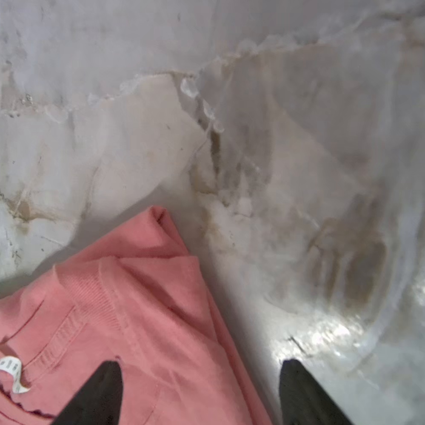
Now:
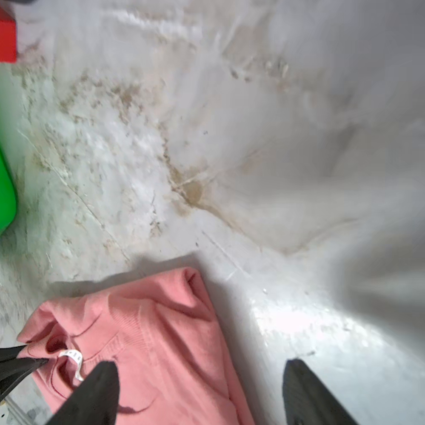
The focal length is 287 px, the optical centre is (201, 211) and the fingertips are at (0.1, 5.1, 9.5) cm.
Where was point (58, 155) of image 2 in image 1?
out of view
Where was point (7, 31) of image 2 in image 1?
out of view
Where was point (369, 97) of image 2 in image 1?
[68, 94]
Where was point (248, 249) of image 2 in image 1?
[67, 229]
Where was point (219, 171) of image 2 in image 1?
[30, 184]
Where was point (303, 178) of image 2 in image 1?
[66, 158]
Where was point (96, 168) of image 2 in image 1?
out of view
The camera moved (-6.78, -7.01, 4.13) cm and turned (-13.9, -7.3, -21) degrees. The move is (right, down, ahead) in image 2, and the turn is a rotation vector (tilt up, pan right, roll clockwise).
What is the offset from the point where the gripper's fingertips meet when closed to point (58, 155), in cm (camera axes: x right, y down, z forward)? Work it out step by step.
In image 1: out of view, so can't triangulate
Estimated depth ~ 21.8 cm
Right of the camera ~ -10.9 cm
Down from the camera ~ -4.0 cm
From the fingertips = (right, down, depth) - fingertips = (-10.9, -4.0, 21.8) - (0.1, 5.1, 9.5) = (-11.0, -9.1, 12.3) cm
Between the fingers? no
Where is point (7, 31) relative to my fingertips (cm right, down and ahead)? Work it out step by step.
In image 1: out of view, so can't triangulate
Estimated depth ~ 20.6 cm
Right of the camera ~ -14.0 cm
Down from the camera ~ -12.1 cm
From the fingertips = (right, down, depth) - fingertips = (-14.0, -12.1, 20.6) - (0.1, 5.1, 9.5) = (-14.1, -17.2, 11.1) cm
Between the fingers? no
